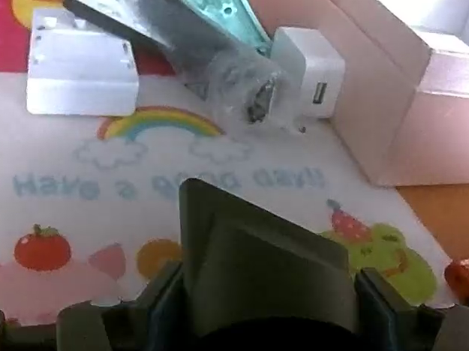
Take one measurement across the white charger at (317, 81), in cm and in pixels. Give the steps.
True size ≈ 4.9 cm
Endpoints: (293, 27), (332, 114)
Apparent size = √((332 − 293)² + (114 − 27)²) = 95 px
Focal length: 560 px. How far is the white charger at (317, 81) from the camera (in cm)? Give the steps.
Distance = focal length × true size / apparent size = 560 × 4.9 / 95 = 28.9 cm
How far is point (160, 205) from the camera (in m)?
0.201
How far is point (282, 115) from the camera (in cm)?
26.4
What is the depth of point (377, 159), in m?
0.244
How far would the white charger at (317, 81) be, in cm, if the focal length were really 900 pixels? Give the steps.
Distance = focal length × true size / apparent size = 900 × 4.9 / 95 = 46.4 cm
